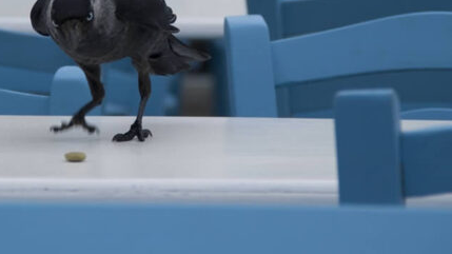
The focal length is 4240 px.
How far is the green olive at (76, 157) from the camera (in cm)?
392.4
